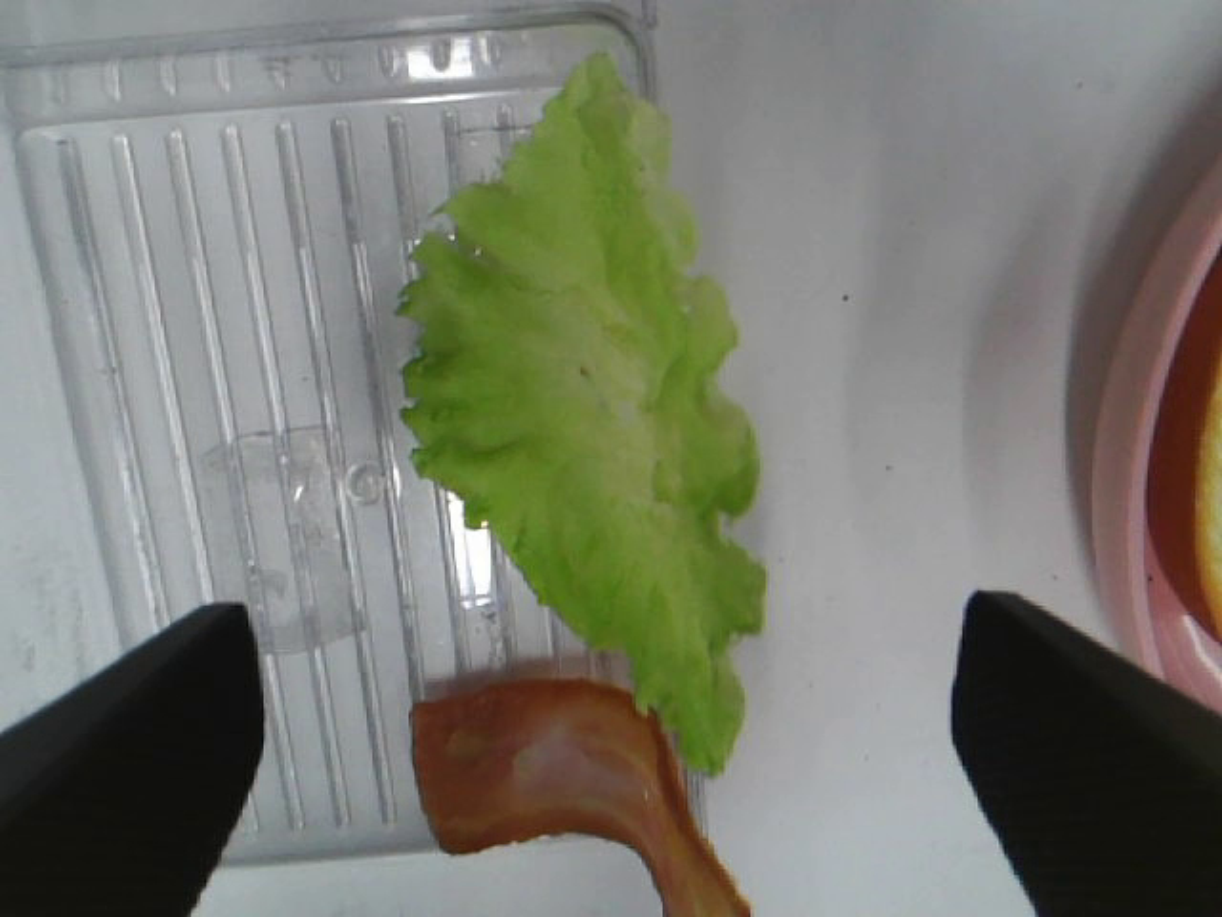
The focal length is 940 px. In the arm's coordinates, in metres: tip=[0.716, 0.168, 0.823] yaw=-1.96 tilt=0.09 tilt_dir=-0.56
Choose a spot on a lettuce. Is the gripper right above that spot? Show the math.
Lettuce: at (569, 411)
Spot straight below the gripper: (596, 493)
Offset right in the image: about -0.006 m
Offset up in the image: about 0.014 m
Image right, in the arm's axes = (cos(yaw), sin(yaw)) = (cos(-1.96), sin(-1.96)) = (-0.379, -0.925)
Image up, in the arm's axes = (-sin(yaw), cos(yaw)) = (0.925, -0.379)
Move = offset right * image right + offset up * image up = -0.006 * (-0.379, -0.925) + 0.014 * (0.925, -0.379) = (0.015, 0.000) m
Goal = tip + move = (0.716, 0.168) + (0.015, 0.000) = (0.731, 0.168) m
Length of the move = sqrt(0.015^2 + 0.000^2) = 0.015 m
Lined up (within 0.02 m)? 0.015 < 0.02, so yes
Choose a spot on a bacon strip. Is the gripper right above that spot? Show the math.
Bacon strip: at (545, 755)
Spot straight below the gripper: (596, 493)
Offset right in the image: about -0.010 m
Offset up in the image: about -0.071 m
Image right, in the arm's axes = (cos(yaw), sin(yaw)) = (cos(-1.96), sin(-1.96)) = (-0.379, -0.925)
Image up, in the arm's axes = (-sin(yaw), cos(yaw)) = (0.925, -0.379)
Move = offset right * image right + offset up * image up = -0.010 * (-0.379, -0.925) + (-0.071) * (0.925, -0.379) = (-0.062, 0.036) m
Goal = tip + move = (0.716, 0.168) + (-0.062, 0.036) = (0.654, 0.204) m
Length of the move = sqrt((-0.062)^2 + 0.036^2) = 0.072 m
Lined up (within 0.02 m)? 0.072 >= 0.02, so no
